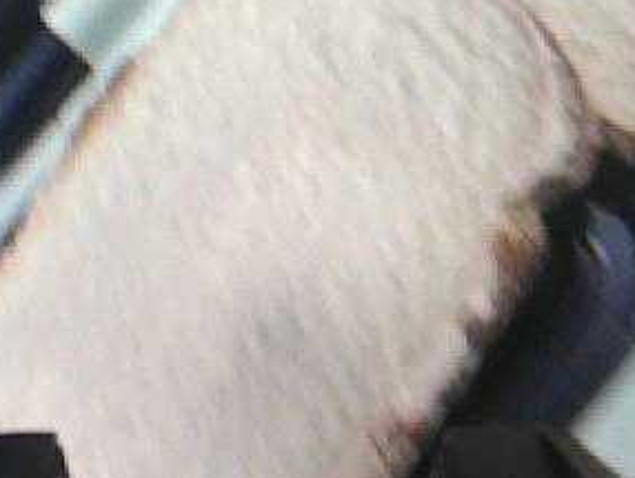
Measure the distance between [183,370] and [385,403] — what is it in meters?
0.04

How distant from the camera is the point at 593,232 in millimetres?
200

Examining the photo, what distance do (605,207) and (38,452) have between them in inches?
5.04

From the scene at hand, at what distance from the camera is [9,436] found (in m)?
0.11

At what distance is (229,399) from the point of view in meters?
0.20

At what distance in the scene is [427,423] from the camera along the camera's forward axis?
19.2cm

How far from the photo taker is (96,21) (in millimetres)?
242

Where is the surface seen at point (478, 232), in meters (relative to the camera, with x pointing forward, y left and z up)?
(0.200, -0.029, 0.001)

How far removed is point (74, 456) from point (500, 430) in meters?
0.12

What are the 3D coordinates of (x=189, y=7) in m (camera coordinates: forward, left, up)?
(0.230, 0.027, 0.049)

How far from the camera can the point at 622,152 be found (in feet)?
0.67

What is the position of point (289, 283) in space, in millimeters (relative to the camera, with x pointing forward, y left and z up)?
(208, 5, -9)

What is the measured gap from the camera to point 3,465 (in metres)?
0.10

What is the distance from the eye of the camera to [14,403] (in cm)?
21.8

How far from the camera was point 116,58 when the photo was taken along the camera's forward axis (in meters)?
0.24
